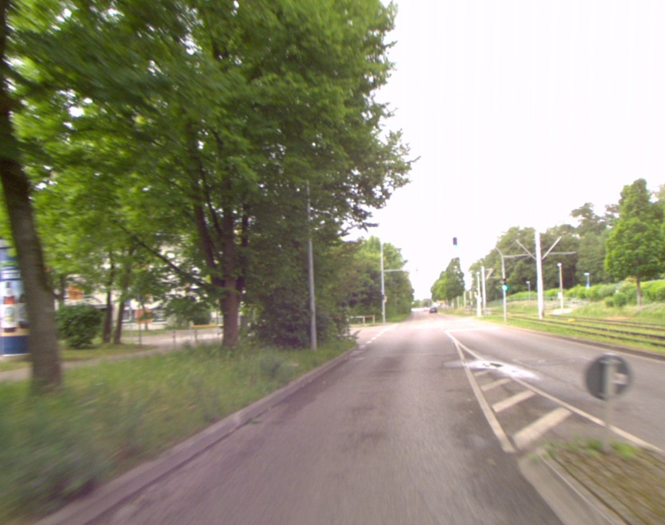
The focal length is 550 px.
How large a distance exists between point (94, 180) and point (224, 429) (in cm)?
1019

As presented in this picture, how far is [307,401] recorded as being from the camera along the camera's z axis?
10.3m

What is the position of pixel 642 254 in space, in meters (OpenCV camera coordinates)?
(21.63, -0.47, 38.41)

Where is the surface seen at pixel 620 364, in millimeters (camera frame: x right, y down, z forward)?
(7630, 2707, 14327)

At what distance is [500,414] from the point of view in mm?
8483

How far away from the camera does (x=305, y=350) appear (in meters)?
20.0

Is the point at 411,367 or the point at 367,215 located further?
the point at 367,215

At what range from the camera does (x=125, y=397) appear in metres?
8.83

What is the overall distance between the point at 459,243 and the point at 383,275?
2453cm

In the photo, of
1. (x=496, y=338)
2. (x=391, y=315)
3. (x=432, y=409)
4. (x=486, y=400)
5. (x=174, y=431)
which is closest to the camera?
(x=174, y=431)

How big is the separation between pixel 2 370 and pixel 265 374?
10575mm

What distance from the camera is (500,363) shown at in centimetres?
1598

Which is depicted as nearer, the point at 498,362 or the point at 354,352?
the point at 498,362

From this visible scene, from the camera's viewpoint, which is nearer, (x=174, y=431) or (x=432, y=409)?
(x=174, y=431)

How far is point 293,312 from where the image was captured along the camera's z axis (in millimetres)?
20279

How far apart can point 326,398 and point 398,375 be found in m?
4.17

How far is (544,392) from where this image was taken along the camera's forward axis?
10.5 m

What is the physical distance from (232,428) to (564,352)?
1392 cm

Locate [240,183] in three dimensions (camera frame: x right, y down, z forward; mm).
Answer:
(-2167, -1831, 13322)

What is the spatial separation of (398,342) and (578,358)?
13.5 metres

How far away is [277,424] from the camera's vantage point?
27.1 feet

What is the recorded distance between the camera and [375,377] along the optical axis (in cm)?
1412

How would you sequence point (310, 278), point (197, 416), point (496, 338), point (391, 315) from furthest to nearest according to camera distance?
1. point (391, 315)
2. point (496, 338)
3. point (310, 278)
4. point (197, 416)
